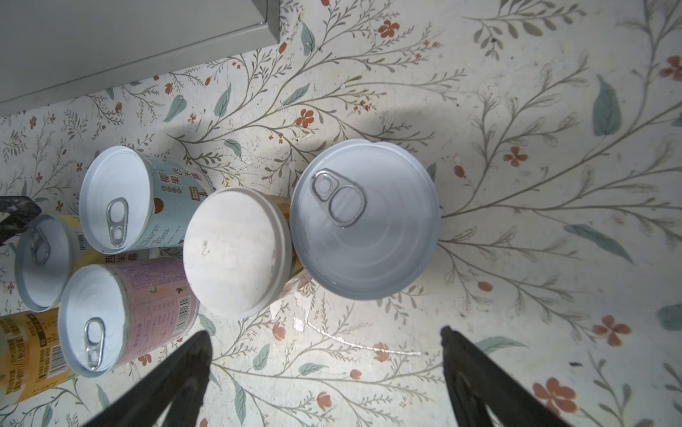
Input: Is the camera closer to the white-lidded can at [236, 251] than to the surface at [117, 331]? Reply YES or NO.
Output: YES
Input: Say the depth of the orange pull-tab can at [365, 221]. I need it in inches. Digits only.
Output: 4.7
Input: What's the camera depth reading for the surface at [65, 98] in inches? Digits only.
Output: 12.1
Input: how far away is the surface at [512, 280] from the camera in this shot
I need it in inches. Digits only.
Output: 5.8
